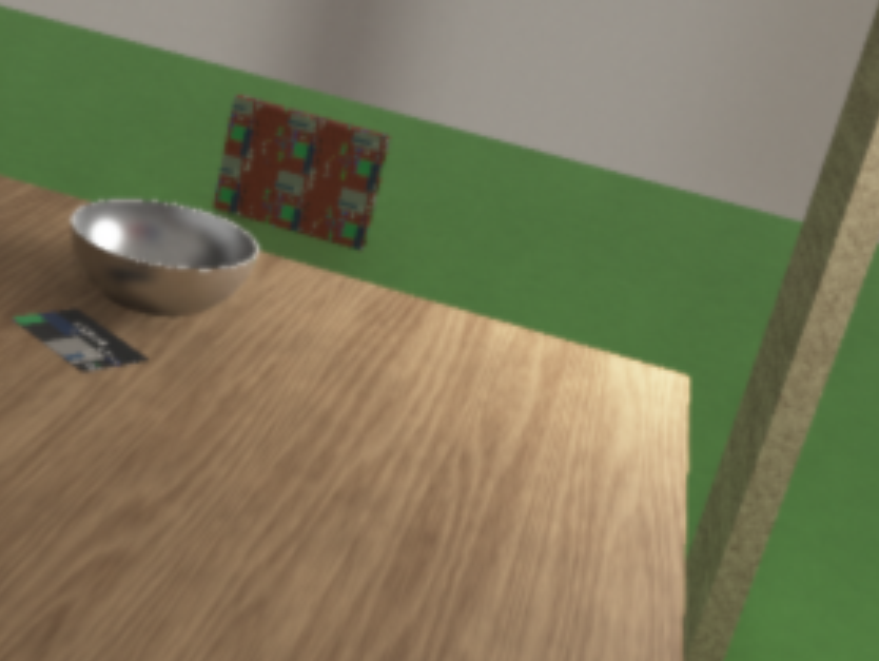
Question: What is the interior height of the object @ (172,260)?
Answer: About 44 millimetres.

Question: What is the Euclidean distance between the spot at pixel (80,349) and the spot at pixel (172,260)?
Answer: About 177 millimetres.

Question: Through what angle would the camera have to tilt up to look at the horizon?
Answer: About 21°.

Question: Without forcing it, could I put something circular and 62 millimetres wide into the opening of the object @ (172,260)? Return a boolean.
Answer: True

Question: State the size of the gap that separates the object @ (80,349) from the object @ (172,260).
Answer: About 23 millimetres.

